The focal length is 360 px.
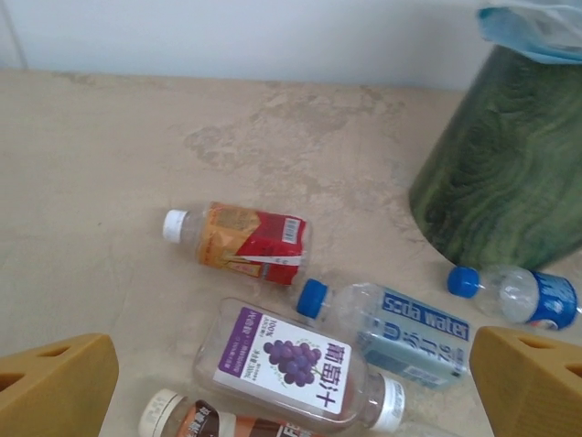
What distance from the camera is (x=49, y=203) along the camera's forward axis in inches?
13.57

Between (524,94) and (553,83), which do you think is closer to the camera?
(553,83)

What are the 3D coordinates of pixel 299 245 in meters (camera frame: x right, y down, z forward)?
(0.008, 0.023, 0.310)

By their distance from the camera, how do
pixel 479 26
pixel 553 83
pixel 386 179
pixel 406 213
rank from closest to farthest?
1. pixel 553 83
2. pixel 479 26
3. pixel 406 213
4. pixel 386 179

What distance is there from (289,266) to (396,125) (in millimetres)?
367

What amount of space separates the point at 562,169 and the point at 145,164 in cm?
40.4

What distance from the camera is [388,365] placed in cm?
30.2

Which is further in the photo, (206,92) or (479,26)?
(206,92)

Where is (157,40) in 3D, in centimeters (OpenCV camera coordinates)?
(-18.9, -25.2, 49.9)

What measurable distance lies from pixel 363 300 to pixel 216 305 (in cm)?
13.0

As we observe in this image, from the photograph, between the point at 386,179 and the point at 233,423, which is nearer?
the point at 233,423

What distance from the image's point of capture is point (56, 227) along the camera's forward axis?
331mm

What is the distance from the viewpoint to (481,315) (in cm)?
38.1

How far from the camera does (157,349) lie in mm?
287

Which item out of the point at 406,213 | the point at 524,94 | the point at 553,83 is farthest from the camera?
the point at 406,213

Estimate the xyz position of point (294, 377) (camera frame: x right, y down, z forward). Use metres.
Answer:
(0.002, 0.116, 0.260)

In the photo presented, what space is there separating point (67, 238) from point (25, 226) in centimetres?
4.0

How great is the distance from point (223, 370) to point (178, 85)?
1.343 feet

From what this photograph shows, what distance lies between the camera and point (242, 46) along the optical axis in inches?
21.11

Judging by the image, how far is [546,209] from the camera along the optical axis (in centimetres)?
31.6

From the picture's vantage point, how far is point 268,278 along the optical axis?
0.33 meters

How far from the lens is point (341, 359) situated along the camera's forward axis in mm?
273

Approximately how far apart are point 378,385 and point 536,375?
224mm
